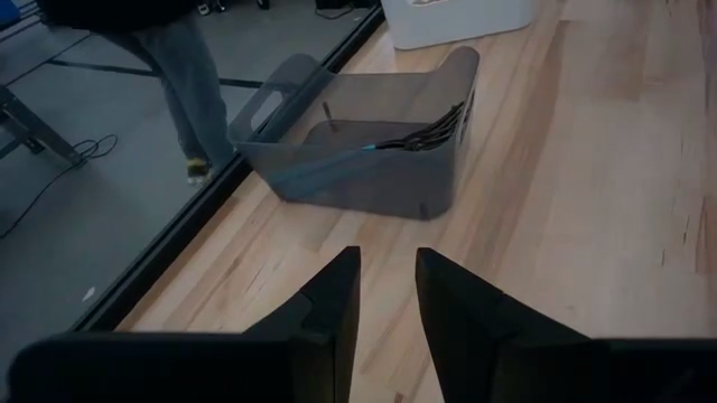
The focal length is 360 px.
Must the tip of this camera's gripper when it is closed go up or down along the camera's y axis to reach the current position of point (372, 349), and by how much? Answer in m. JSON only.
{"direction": "down", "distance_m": 0.078}

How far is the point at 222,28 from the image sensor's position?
3098mm

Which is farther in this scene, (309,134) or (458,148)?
(309,134)

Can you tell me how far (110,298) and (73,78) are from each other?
12.603ft

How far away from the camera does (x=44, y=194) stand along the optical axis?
2069 mm

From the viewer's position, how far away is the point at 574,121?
332 mm

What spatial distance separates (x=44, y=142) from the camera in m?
2.121

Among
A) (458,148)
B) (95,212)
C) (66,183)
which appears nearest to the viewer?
(458,148)

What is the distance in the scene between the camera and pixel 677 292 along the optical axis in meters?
0.220

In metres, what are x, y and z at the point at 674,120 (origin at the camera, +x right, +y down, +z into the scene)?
(0.267, -0.072, 0.304)

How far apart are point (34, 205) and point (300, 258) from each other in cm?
247.4

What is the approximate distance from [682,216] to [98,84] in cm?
373.2

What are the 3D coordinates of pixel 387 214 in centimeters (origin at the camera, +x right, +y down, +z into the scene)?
(2.3, 0.8, 31.3)

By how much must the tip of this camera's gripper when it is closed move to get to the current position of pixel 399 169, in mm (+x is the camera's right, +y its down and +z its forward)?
(18, -44, 152)

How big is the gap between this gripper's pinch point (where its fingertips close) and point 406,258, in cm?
17.6

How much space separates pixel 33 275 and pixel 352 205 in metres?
2.015

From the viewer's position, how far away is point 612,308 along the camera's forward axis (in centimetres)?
22.4

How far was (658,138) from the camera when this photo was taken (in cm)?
29.7

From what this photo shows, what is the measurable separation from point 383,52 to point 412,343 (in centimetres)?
39.9

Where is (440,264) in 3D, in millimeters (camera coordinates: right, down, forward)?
(20, 15, 91)

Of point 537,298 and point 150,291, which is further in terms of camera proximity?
point 150,291

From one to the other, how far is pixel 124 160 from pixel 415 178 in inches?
91.69

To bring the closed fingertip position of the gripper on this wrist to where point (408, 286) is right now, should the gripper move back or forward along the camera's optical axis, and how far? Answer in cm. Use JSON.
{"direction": "forward", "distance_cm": 15.7}

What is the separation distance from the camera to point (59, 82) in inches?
124.75

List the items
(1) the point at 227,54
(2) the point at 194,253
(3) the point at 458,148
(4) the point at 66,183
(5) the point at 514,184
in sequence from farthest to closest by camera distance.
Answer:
(1) the point at 227,54
(4) the point at 66,183
(2) the point at 194,253
(5) the point at 514,184
(3) the point at 458,148

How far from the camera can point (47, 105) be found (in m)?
2.900

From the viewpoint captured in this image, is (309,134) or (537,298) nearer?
(537,298)
